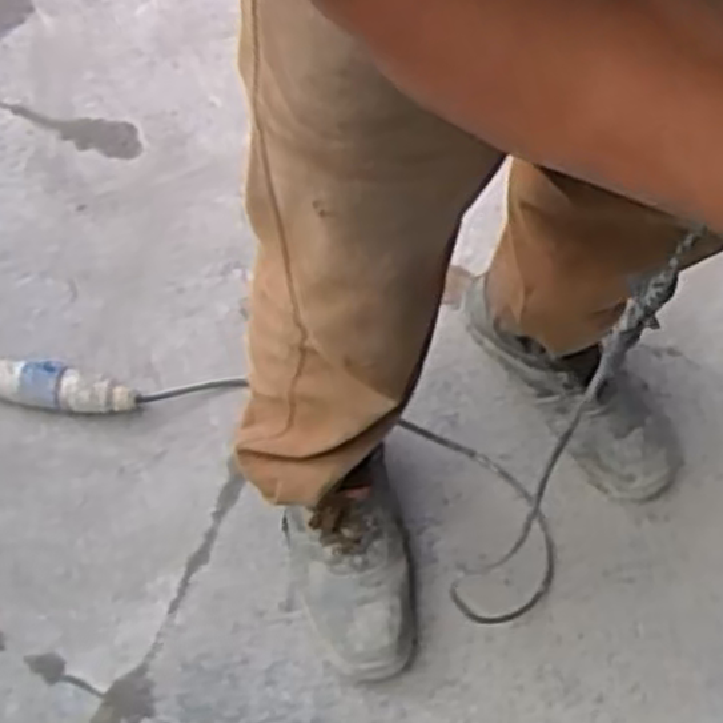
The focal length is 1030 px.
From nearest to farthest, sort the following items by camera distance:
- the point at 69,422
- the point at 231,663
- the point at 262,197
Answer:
the point at 262,197, the point at 231,663, the point at 69,422

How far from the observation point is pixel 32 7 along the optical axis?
1374mm

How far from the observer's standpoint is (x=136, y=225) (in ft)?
4.109

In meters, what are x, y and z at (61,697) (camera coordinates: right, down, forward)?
(-0.303, 0.340, 1.052)

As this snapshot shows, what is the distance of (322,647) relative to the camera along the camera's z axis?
3.461 ft

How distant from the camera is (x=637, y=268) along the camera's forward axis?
79.3 cm

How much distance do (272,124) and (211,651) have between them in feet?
2.112

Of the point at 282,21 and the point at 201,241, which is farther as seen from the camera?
the point at 201,241

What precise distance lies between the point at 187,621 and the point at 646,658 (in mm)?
474

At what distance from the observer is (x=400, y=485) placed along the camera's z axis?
113.1cm

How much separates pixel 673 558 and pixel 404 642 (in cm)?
30.4

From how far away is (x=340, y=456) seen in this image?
90.6 cm

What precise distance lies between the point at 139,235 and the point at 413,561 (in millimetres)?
510

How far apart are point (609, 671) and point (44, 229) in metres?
0.819

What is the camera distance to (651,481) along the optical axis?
1.086 metres

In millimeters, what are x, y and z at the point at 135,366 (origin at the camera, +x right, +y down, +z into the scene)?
(-257, 6, 1179)

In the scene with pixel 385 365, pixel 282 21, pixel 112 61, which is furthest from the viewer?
pixel 112 61

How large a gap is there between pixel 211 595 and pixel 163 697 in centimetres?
10.9

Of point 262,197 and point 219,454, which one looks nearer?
point 262,197

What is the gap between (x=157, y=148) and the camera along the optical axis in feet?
4.269

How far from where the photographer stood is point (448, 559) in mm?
1096

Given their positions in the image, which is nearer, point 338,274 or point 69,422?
point 338,274

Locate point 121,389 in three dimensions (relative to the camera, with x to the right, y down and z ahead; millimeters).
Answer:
(-265, 31, 1147)
